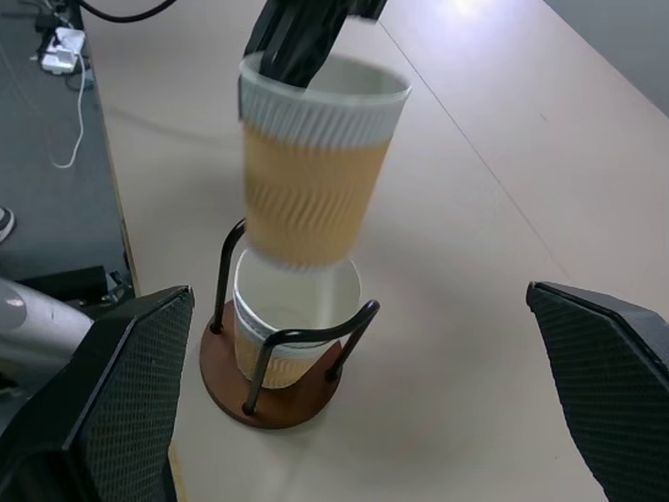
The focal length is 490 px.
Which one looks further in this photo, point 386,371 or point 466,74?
point 466,74

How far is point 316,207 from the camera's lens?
202 mm

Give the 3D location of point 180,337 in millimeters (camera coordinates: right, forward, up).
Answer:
(-31, 95, -17)

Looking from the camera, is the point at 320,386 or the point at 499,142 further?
the point at 499,142

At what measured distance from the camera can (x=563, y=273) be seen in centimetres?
51.3

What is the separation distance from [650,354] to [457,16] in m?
0.832

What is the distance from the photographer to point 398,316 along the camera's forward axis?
0.418 meters

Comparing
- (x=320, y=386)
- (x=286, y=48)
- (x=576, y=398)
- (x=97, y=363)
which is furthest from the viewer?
(x=320, y=386)

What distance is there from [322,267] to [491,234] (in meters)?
0.331

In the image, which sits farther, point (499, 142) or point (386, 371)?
point (499, 142)

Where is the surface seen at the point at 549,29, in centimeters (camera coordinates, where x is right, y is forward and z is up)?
(38.1, 86.1, 39.3)

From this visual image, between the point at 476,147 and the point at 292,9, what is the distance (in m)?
0.439

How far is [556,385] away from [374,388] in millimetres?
290

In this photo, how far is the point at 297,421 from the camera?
1.108ft

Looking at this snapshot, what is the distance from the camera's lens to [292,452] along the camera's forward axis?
332mm

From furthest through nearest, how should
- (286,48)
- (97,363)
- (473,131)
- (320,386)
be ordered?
(473,131)
(320,386)
(286,48)
(97,363)

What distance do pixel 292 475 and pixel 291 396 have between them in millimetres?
52

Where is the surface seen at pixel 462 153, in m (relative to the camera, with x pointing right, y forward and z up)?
(0.152, 0.580, 0.116)

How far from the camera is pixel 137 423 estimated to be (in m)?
0.071

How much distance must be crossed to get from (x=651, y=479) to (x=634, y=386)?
0.013 m

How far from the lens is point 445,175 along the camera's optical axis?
1.793 ft

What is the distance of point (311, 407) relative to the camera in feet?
1.135

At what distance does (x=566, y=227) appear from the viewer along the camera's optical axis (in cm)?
55.7
